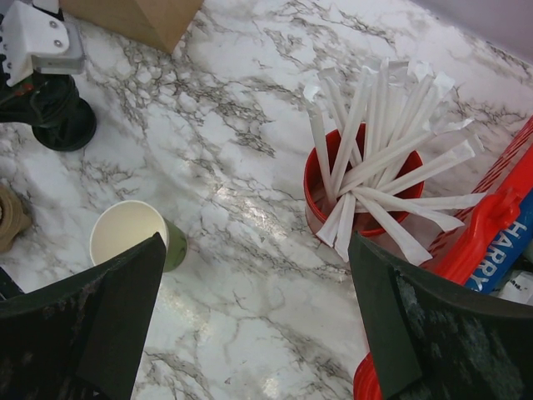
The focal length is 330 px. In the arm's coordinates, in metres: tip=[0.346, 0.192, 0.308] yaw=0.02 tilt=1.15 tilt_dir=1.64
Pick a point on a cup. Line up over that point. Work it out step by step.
Cup: pixel (132, 221)
Going straight down, the gripper lands at: (287, 276)
Offset right in the picture ≈ -0.171 m
Offset up in the picture ≈ 0.059 m
Picture right, in the arm's axes = (cos(yaw), sin(yaw)) = (cos(0.02), sin(0.02)) = (1.000, 0.020)
Picture up, in the arm's axes = (-sin(yaw), cos(yaw)) = (-0.020, 1.000)
Move = offset right · picture right + offset up · picture up = -0.171 · (1.000, 0.020) + 0.059 · (-0.020, 1.000) = (-0.172, 0.056) m
Goal = tip + move = (0.346, 0.192) + (-0.172, 0.056) = (0.174, 0.248) m
Length of the move = √((-0.172)² + 0.056²) = 0.181 m
Already lined up (within 0.02 m)? 0.181 ≥ 0.02, so no
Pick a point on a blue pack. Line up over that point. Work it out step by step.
Blue pack: pixel (511, 241)
Going straight down, the gripper lands at: (287, 276)
Offset right in the picture ≈ 0.173 m
Offset up in the picture ≈ 0.014 m
Picture right, in the arm's axes = (cos(yaw), sin(yaw)) = (cos(0.02), sin(0.02)) = (1.000, 0.020)
Picture up, in the arm's axes = (-sin(yaw), cos(yaw)) = (-0.020, 1.000)
Move = offset right · picture right + offset up · picture up = 0.173 · (1.000, 0.020) + 0.014 · (-0.020, 1.000) = (0.173, 0.017) m
Goal = tip + move = (0.346, 0.192) + (0.173, 0.017) = (0.519, 0.209) m
Length of the move = √(0.173² + 0.017²) = 0.174 m
Already lined up (within 0.02 m)? 0.174 ≥ 0.02, so no
